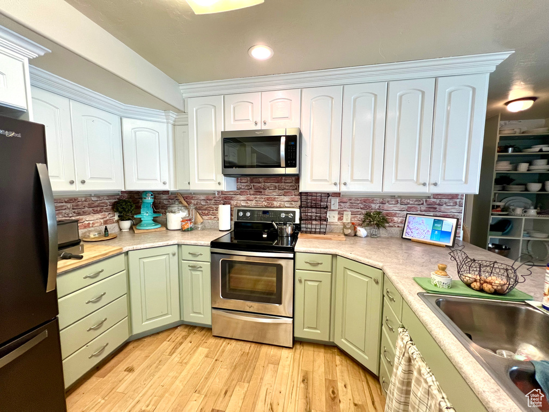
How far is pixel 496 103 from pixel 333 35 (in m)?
2.32

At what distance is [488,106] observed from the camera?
2580 mm

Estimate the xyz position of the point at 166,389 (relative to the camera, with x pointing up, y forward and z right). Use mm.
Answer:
(-1271, 1543, -748)

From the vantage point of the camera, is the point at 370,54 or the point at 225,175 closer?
the point at 370,54

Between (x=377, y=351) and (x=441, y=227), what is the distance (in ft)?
3.79

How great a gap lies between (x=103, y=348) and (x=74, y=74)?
2008mm

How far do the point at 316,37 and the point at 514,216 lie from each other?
134 inches

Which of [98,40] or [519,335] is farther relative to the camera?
[98,40]

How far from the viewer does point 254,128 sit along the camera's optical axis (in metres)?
2.15

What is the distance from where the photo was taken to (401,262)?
1.49 m

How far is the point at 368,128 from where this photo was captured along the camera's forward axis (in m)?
1.95

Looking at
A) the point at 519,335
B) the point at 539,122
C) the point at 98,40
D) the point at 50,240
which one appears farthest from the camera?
the point at 539,122

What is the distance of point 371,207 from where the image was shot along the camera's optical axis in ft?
7.50

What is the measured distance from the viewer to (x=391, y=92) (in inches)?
74.0

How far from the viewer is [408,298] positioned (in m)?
1.05

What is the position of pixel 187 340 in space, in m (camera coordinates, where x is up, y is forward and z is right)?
(-1.23, 2.04, -0.79)

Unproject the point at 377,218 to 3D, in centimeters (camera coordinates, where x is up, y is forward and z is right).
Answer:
(-12, 219, 101)

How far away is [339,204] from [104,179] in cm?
228

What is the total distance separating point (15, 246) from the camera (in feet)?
3.40

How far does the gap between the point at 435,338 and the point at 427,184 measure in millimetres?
1449

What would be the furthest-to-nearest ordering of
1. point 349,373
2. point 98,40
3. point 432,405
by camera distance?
point 349,373, point 98,40, point 432,405

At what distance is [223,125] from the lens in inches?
87.0

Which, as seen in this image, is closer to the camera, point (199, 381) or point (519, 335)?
point (519, 335)
